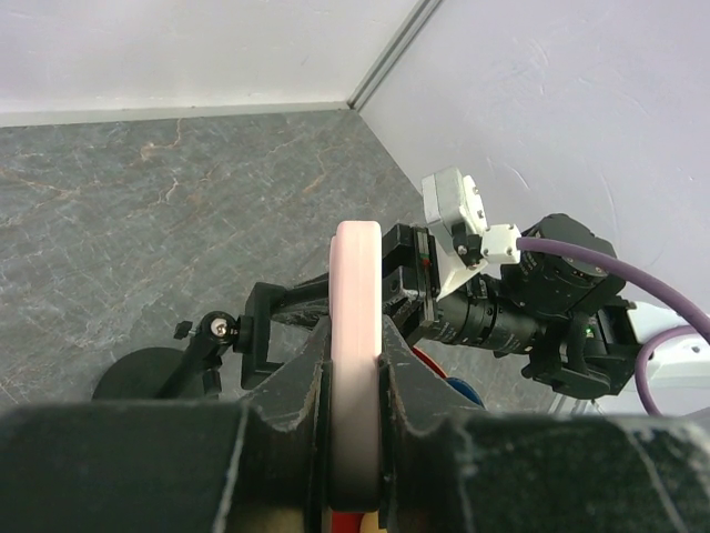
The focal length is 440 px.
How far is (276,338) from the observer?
529mm

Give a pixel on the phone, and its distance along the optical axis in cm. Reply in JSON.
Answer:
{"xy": [357, 289], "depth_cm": 10.4}

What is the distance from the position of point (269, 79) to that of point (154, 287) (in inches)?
17.08

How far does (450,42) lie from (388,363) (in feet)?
2.82

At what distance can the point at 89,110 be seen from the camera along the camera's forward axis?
54.4 cm

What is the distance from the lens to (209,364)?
0.30 meters

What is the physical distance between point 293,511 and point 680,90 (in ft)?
2.66

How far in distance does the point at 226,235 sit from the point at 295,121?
320mm

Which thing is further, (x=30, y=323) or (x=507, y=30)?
(x=507, y=30)

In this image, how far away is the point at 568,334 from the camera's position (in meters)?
0.33

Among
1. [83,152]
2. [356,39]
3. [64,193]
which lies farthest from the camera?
[356,39]

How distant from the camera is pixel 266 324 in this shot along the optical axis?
31.3 centimetres

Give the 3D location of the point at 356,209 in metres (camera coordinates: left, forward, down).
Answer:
(0.008, 0.753, -0.101)

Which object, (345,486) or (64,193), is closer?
(345,486)

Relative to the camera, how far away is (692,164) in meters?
0.66

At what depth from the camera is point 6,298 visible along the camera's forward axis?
38.8 cm

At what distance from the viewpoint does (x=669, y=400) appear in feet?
2.46

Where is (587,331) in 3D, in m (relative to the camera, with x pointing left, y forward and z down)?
(-0.176, 0.337, 0.050)
